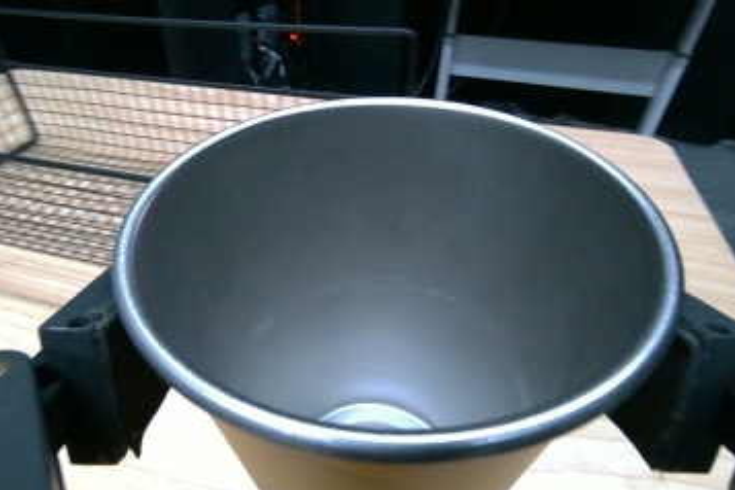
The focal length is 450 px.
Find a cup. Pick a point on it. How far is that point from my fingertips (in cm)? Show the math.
Where the fingertips would meet: at (366, 272), depth ≈ 11.2 cm
Cup: at (400, 287), depth ≈ 12.4 cm
Forward = object depth − fingertip depth = 12.4 − 11.2 = 1.2 cm
Right of the fingertips ≈ 1.0 cm
Down from the fingertips ≈ 0.5 cm
Straight-line distance = √(forward² + right² + down²) = √(1.2² + 1.0² + 0.5²) = 1.6 cm
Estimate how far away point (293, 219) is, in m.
0.106
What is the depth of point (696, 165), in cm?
160.1
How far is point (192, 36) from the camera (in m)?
1.441
